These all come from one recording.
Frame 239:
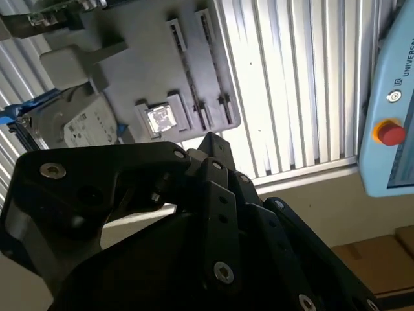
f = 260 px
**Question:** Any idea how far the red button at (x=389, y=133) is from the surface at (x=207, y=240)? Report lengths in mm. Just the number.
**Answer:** 356

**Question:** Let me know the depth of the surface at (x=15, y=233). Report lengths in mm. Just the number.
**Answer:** 70

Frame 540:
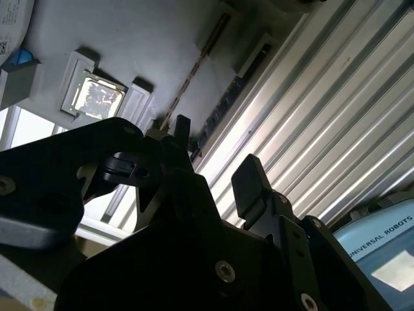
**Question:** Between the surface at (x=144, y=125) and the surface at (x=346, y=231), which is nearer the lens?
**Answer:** surface at (x=144, y=125)

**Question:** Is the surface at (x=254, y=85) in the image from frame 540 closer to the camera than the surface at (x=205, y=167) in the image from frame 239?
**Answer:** No

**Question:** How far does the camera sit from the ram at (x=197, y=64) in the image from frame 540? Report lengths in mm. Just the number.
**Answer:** 206

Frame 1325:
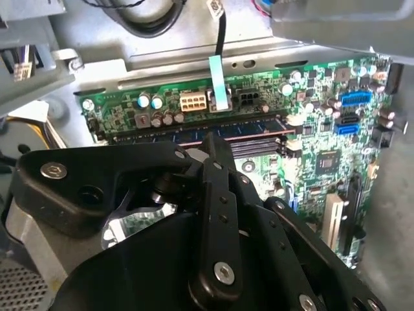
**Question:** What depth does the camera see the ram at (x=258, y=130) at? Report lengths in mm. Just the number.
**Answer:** 181

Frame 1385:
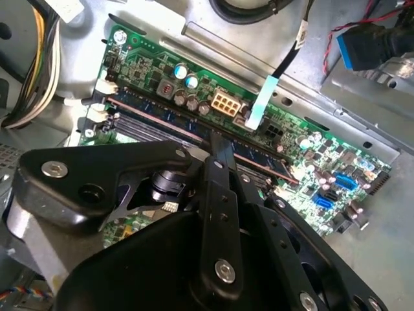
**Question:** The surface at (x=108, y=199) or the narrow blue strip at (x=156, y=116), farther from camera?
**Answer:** narrow blue strip at (x=156, y=116)

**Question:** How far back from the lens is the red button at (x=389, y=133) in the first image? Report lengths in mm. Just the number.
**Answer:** 330

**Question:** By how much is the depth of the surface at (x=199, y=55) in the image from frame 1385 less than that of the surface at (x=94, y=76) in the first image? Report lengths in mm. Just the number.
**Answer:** 131

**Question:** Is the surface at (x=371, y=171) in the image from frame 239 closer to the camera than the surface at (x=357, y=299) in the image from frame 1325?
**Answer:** No

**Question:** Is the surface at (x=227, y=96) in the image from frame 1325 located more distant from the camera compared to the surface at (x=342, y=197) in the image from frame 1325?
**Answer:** No

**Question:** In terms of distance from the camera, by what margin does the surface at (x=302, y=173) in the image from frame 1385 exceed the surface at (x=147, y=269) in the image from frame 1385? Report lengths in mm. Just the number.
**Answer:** 152

